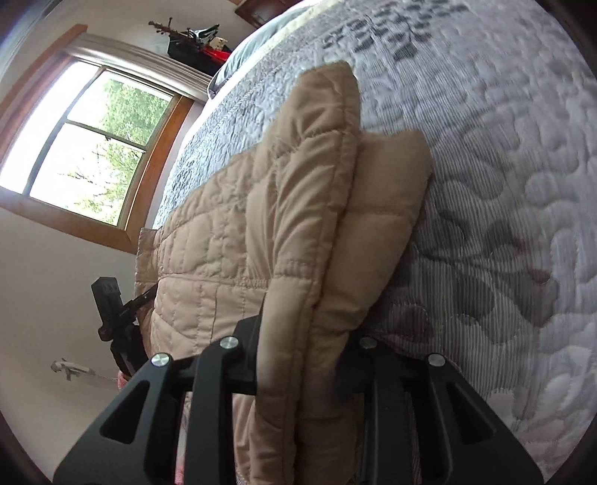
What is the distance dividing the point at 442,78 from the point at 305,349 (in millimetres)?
183

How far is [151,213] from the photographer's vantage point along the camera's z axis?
4.482ft

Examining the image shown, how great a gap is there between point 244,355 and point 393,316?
7.3 cm

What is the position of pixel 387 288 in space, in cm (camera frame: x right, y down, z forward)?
(4.6, 2.3, 11.0)

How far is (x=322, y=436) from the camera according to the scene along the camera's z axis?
78 mm

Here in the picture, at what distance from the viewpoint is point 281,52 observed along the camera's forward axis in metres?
0.319

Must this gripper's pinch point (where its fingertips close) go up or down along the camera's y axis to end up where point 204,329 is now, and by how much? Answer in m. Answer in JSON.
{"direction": "down", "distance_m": 0.036}

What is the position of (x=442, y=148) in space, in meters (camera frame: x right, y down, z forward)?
(0.080, -0.053, 0.100)

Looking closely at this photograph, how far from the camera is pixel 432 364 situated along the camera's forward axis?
0.219 ft

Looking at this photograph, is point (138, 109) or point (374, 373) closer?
point (374, 373)

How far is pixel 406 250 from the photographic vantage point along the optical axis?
4.22 inches

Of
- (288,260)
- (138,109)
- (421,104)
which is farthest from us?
(138,109)

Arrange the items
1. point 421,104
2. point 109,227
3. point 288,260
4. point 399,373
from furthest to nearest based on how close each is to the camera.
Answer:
point 109,227
point 421,104
point 288,260
point 399,373

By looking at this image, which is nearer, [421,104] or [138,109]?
[421,104]

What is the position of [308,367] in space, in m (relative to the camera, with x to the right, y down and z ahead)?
(0.004, 0.046, 0.078)

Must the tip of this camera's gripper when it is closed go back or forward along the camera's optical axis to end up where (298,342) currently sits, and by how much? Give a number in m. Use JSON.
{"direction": "back", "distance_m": 0.052}

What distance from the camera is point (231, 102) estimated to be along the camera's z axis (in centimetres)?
43.4

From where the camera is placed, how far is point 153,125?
1506 millimetres

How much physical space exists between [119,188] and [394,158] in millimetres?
1844

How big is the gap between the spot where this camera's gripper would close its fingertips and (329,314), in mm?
50

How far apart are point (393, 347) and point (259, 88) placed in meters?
0.416

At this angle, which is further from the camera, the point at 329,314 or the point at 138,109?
the point at 138,109

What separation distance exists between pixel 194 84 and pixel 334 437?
2.282 m

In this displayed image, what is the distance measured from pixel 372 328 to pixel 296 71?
31.8cm

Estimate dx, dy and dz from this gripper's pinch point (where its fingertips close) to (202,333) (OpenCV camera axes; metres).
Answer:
(-0.085, 0.040, 0.045)

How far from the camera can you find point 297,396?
0.249 feet

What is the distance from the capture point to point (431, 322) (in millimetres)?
90
